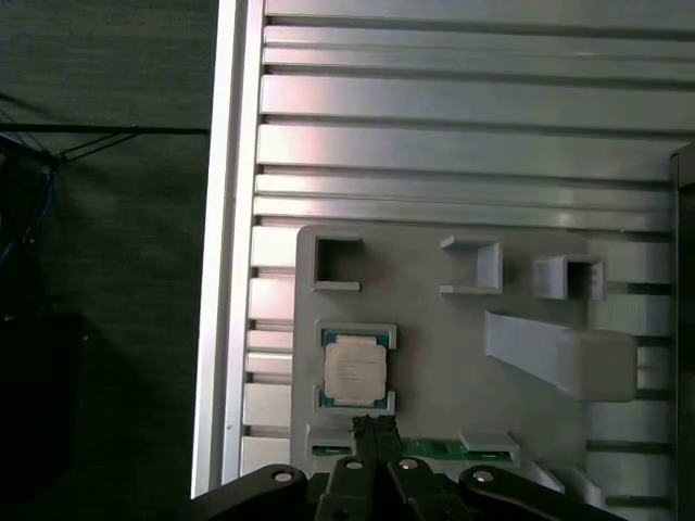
Tell me how far into the scene the point at (x=530, y=301) sits, measured from the camera.
Options: 32.0 cm | 62.3 cm
32.0 cm
Depth check: which is nearer the camera, the point at (x=77, y=301) or the point at (x=649, y=422)?
Options: the point at (x=77, y=301) | the point at (x=649, y=422)
the point at (x=649, y=422)
The point at (x=593, y=383) — depth?
Options: 17.8 cm | 36.4 cm | 74.6 cm
17.8 cm
Find the depth of the point at (x=65, y=74).
Options: 122.4 cm | 220.2 cm
122.4 cm
How far is the point at (x=77, y=301) from the point at (x=530, y=182)?
Options: 238.0 cm | 895.4 cm | 122.7 cm | 461.6 cm
122.7 cm
